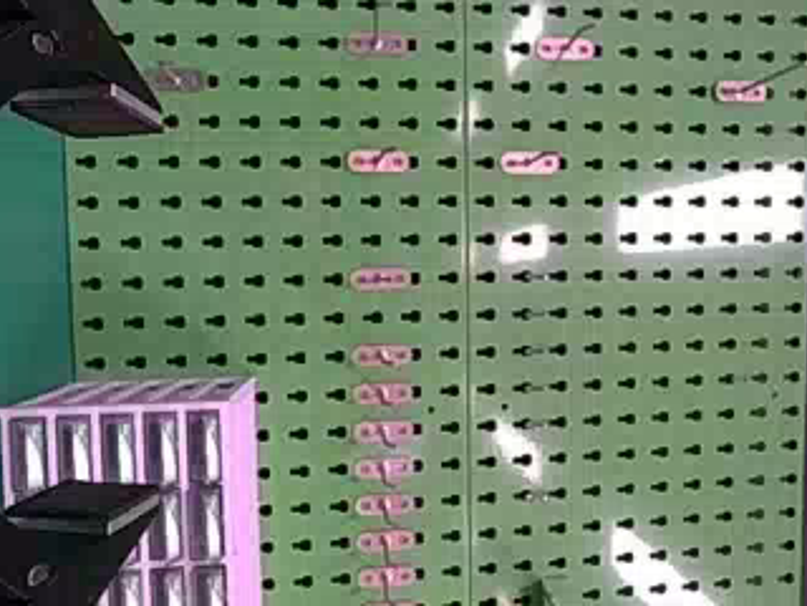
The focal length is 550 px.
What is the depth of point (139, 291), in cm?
65.7
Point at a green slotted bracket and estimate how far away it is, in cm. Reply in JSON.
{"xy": [601, 319], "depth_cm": 72.0}
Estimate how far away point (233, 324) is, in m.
0.67
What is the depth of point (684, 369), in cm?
73.7
